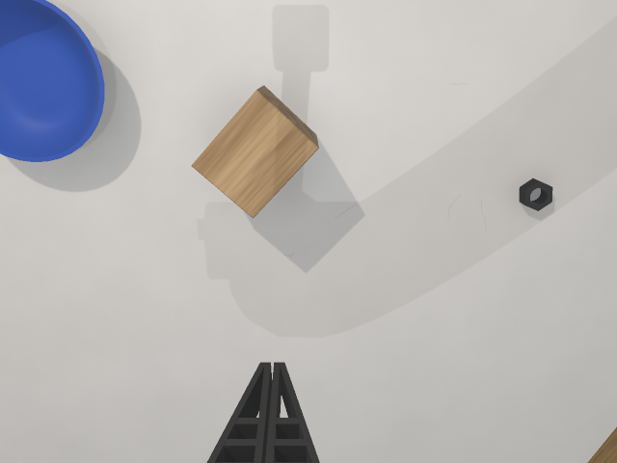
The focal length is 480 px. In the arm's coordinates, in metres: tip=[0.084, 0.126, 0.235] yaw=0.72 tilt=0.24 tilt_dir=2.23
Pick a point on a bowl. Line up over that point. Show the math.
Bowl: pixel (45, 82)
Going straight down, the gripper lands at: (291, 180)
Error right in the image ≈ -0.162 m
Error up in the image ≈ 0.069 m
Image right, in the arm's axes = (cos(yaw), sin(yaw)) = (cos(0.72), sin(0.72)) = (0.752, 0.659)
Image up, in the arm's axes = (-sin(yaw), cos(yaw)) = (-0.659, 0.752)
Move = error right × image right + error up × image up = -0.162 × (0.752, 0.659) + 0.069 × (-0.659, 0.752) = (-0.167, -0.055) m
Target = tip + move = (0.084, 0.126) + (-0.167, -0.055) = (-0.083, 0.071) m
Distance to move = √((-0.167)² + (-0.055)²) = 0.176 m
Lined up before moving (within 0.02 m)? 0.176 ≥ 0.02, so no
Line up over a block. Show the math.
Block: pixel (257, 151)
Going straight down, the gripper lands at: (291, 180)
Error right in the image ≈ -0.018 m
Error up in the image ≈ 0.031 m
Image right, in the arm's axes = (cos(yaw), sin(yaw)) = (cos(0.72), sin(0.72)) = (0.752, 0.659)
Image up, in the arm's axes = (-sin(yaw), cos(yaw)) = (-0.659, 0.752)
Move = error right × image right + error up × image up = -0.018 × (0.752, 0.659) + 0.031 × (-0.659, 0.752) = (-0.034, 0.011) m
Target = tip + move = (0.084, 0.126) + (-0.034, 0.011) = (0.050, 0.137) m
Distance to move = √((-0.034)² + 0.011²) = 0.036 m
Lined up before moving (within 0.02 m)? 0.036 ≥ 0.02, so no
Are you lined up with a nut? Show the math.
Nut: pixel (543, 197)
Going straight down, the gripper lands at: (291, 180)
Error right in the image ≈ 0.182 m
Error up in the image ≈ -0.013 m
Image right, in the arm's axes = (cos(yaw), sin(yaw)) = (cos(0.72), sin(0.72)) = (0.752, 0.659)
Image up, in the arm's axes = (-sin(yaw), cos(yaw)) = (-0.659, 0.752)
Move = error right × image right + error up × image up = 0.182 × (0.752, 0.659) + (-0.013) × (-0.659, 0.752) = (0.145, 0.110) m
Target = tip + move = (0.084, 0.126) + (0.145, 0.110) = (0.229, 0.236) m
Distance to move = √(0.145² + 0.110²) = 0.182 m
Lined up (within 0.02 m)? 0.182 ≥ 0.02, so no
